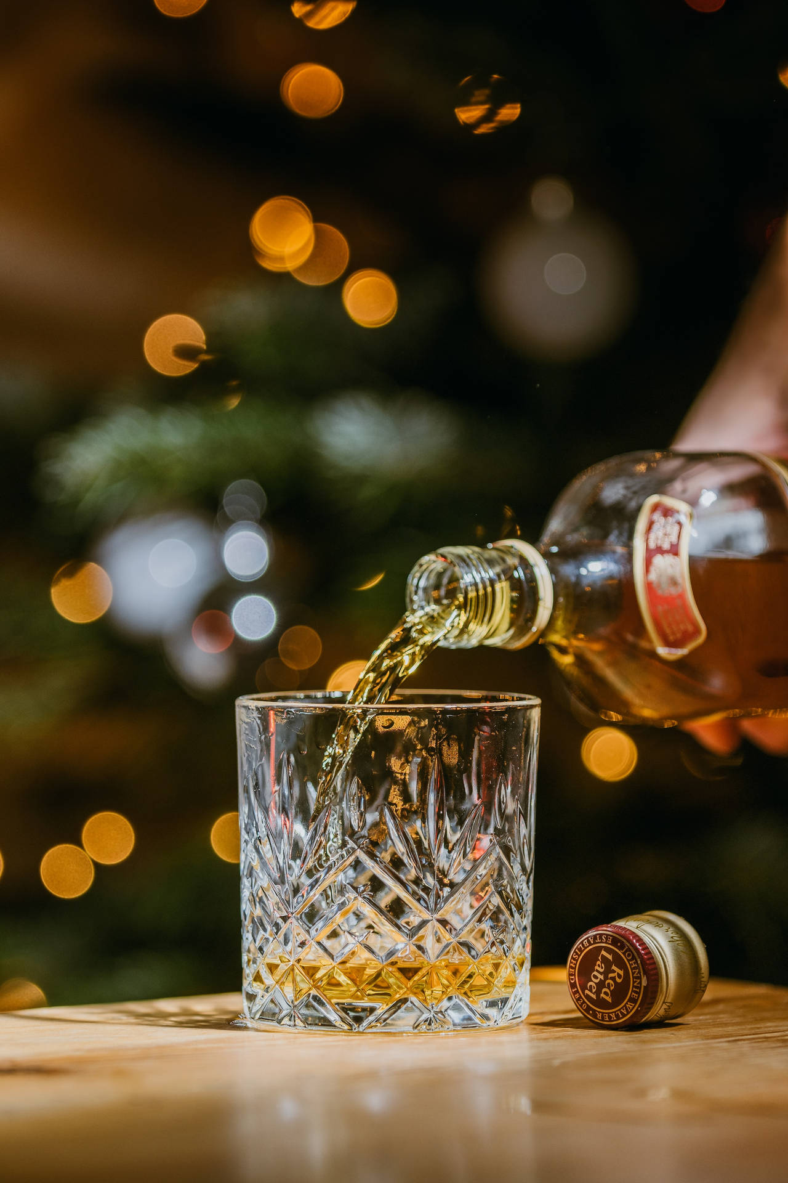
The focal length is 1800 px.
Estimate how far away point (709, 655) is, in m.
0.56
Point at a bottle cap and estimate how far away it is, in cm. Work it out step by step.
Pixel: (638, 970)
Endpoints: (569, 984), (705, 956)
Apparent size = √((705 - 569)² + (984 - 956)²) = 139 px
Real size ≈ 3.9 cm
Distance = focal length · real size / apparent size = 1800 · 3.9 / 139 = 50.5 cm
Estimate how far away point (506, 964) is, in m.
0.49
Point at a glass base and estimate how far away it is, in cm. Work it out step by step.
Pixel: (389, 1008)
Endpoints: (245, 1013), (528, 1004)
Apparent size = √((528 - 245)² + (1013 - 1004)²) = 283 px
Real size ≈ 7.7 cm
Distance = focal length · real size / apparent size = 1800 · 7.7 / 283 = 49.0 cm
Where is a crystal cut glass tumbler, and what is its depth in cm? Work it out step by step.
Pixel: (388, 861)
Endpoints: (371, 1029), (404, 691)
Apparent size = √((404 - 371)² + (1029 - 691)²) = 340 px
Real size ≈ 9.2 cm
Distance = focal length · real size / apparent size = 1800 · 9.2 / 340 = 48.7 cm
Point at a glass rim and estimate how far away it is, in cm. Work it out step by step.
Pixel: (396, 702)
Endpoints: (235, 699), (540, 702)
Apparent size = √((540 - 235)² + (702 - 699)²) = 305 px
Real size ≈ 8.9 cm
Distance = focal length · real size / apparent size = 1800 · 8.9 / 305 = 52.5 cm
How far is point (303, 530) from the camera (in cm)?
72.9
